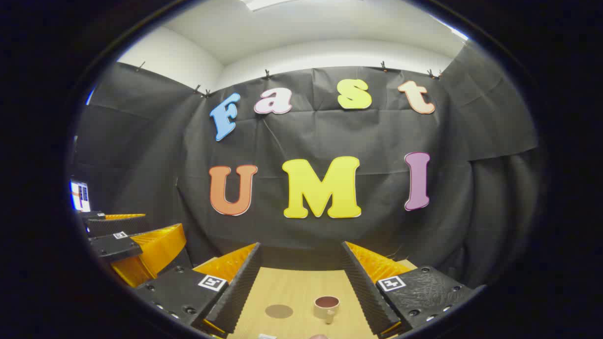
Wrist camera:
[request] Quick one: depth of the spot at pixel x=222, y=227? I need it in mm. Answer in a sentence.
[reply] Along the camera's viewing axis, the spot at pixel x=222, y=227 is 728 mm out.
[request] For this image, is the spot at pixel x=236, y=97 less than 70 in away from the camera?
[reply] yes
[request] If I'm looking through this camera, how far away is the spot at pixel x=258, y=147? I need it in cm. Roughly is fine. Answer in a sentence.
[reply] Along the camera's viewing axis, the spot at pixel x=258, y=147 is 80 cm out.
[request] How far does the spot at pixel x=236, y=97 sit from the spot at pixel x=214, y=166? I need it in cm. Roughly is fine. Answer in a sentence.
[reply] Going straight from the spot at pixel x=214, y=166 to the spot at pixel x=236, y=97 covers 54 cm.
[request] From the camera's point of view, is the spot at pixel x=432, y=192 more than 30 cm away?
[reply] yes
